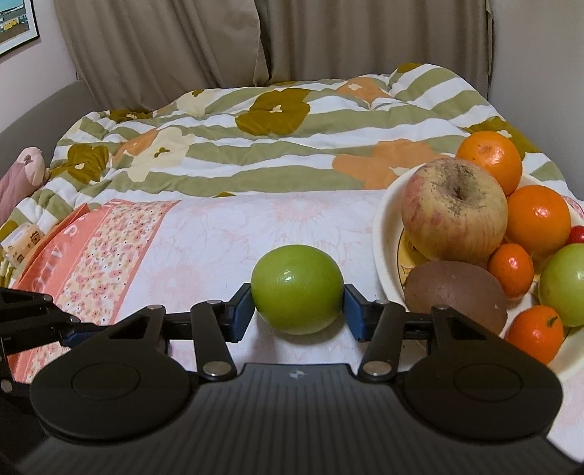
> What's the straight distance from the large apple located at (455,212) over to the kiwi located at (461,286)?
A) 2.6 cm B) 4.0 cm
B
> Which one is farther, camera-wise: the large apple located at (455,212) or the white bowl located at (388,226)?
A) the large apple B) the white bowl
B
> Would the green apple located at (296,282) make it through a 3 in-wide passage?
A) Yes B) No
A
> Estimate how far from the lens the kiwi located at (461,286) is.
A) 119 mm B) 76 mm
A
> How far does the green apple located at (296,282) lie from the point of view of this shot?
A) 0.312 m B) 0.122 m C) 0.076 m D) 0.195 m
B
